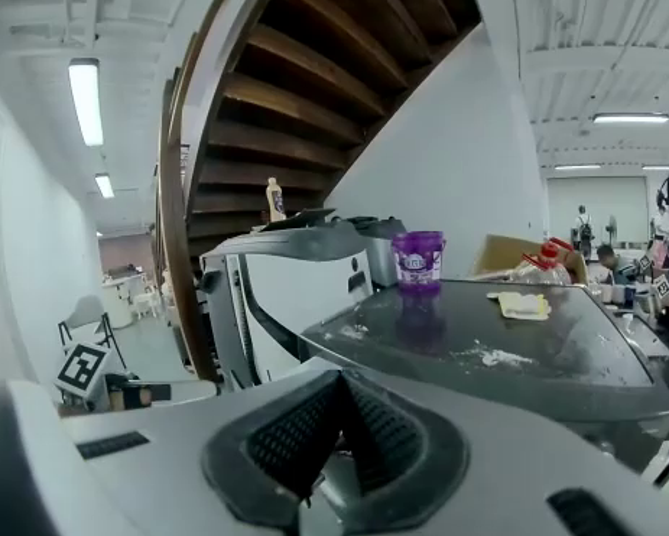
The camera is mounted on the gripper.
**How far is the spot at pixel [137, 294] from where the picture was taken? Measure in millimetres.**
Roughly 3406 mm.

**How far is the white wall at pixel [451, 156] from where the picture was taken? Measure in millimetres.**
Roughly 1317 mm.

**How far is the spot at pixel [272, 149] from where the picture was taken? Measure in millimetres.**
Roughly 1285 mm.

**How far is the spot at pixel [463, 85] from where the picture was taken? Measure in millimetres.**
Roughly 1124 mm.

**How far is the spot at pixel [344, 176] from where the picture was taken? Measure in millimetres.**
Roughly 1882 mm.

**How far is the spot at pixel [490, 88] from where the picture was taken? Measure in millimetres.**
Roughly 1035 mm.

